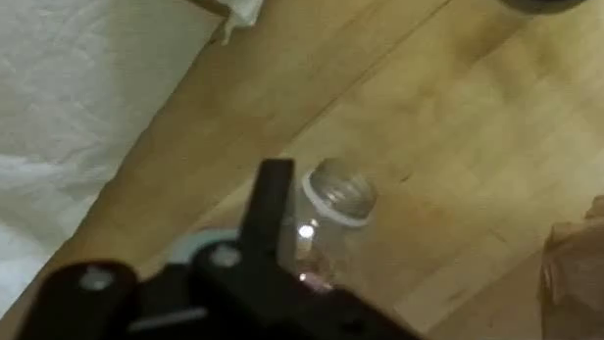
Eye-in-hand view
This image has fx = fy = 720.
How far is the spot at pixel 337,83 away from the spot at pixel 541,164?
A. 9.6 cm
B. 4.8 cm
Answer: A
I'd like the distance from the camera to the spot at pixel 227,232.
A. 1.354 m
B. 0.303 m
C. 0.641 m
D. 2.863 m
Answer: B
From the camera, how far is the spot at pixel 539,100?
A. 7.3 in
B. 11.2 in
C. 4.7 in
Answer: B
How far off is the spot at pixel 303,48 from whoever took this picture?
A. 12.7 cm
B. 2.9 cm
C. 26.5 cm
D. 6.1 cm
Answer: C
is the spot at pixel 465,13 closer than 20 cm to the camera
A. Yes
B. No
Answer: B
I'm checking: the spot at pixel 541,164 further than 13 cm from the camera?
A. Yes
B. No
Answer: A
